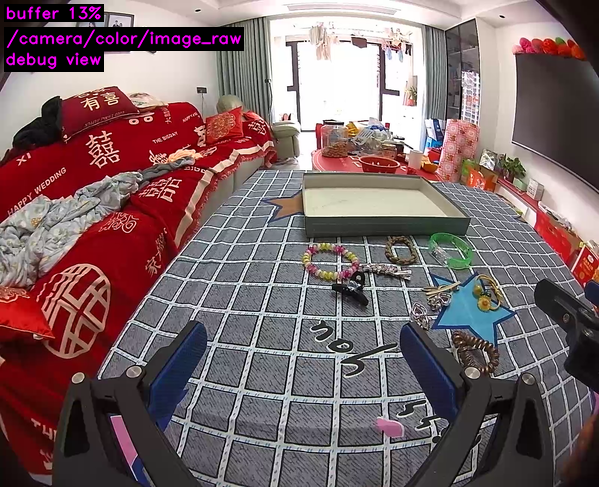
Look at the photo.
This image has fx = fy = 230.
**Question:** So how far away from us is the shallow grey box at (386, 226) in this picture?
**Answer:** The scene depth at the shallow grey box at (386, 226) is 327 millimetres.

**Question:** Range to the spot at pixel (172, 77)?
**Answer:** The distance between the camera and the spot at pixel (172, 77) comes out to 1631 millimetres.

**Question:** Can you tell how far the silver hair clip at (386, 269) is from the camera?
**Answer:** Relative to the camera, the silver hair clip at (386, 269) sits at a depth of 269 millimetres.

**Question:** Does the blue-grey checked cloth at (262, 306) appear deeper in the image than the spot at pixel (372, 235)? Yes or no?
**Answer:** no

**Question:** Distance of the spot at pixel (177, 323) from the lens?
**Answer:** Measured from the camera, the spot at pixel (177, 323) is 221 millimetres away.

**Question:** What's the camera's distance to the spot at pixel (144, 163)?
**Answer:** In this image, the depth of the spot at pixel (144, 163) is roughly 1204 millimetres.

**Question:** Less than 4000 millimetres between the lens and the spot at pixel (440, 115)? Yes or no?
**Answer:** yes

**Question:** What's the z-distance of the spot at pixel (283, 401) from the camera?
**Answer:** From the lens, the spot at pixel (283, 401) is about 157 millimetres away.

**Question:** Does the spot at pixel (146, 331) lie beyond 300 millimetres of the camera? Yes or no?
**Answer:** no

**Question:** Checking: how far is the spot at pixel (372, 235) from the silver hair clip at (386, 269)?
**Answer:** The Euclidean distance from the spot at pixel (372, 235) to the silver hair clip at (386, 269) measures 84 millimetres.

